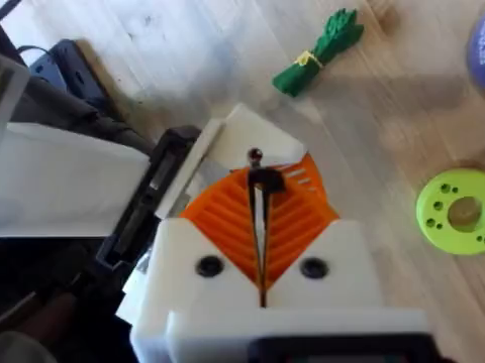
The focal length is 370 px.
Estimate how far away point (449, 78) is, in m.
0.367
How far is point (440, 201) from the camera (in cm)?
37.1
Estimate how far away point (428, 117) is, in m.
0.376
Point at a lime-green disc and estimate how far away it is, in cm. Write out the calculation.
Position in the image: (464, 210)
Endpoints: (466, 168), (466, 254)
Span in pixels = 254 - 168 = 86 px
Real span: about 8.8 cm
Depth = focal length * real span / span in pixels = 370 * 8.8 / 86 = 37.9 cm
